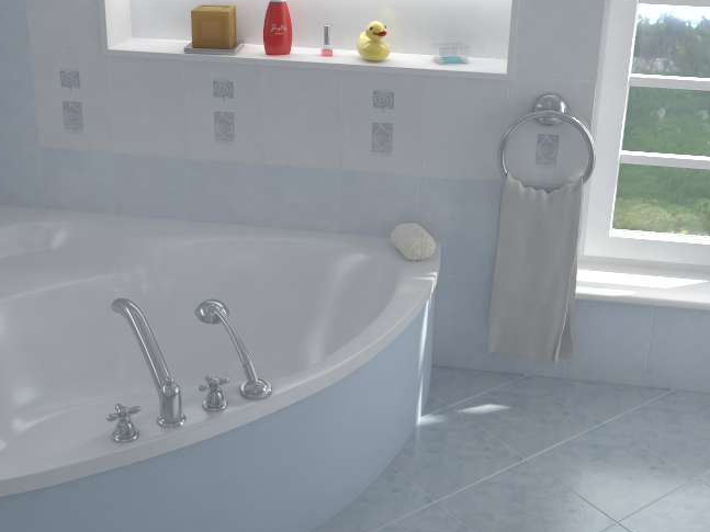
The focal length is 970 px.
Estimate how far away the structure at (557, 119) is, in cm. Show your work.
Opposite edges: (498, 148), (594, 148)
True size ≈ 28.8 cm
Apparent size = 594 - 498 = 96 px
Depth = focal length × true size / apparent size = 970 × 28.8 / 96 = 291.0 cm
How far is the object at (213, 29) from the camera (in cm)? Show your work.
Opposite edges: (186, 45), (240, 45)
True size ≈ 17.2 cm
Apparent size = 240 - 186 = 54 px
Depth = focal length × true size / apparent size = 970 × 17.2 / 54 = 309.0 cm
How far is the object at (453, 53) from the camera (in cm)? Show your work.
Opposite edges: (435, 53), (468, 53)
True size ≈ 10.4 cm
Apparent size = 468 - 435 = 33 px
Depth = focal length × true size / apparent size = 970 × 10.4 / 33 = 305.7 cm
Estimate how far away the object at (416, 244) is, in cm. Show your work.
Opposite edges: (392, 241), (434, 241)
True size ≈ 13.2 cm
Apparent size = 434 - 392 = 42 px
Depth = focal length × true size / apparent size = 970 × 13.2 / 42 = 304.9 cm
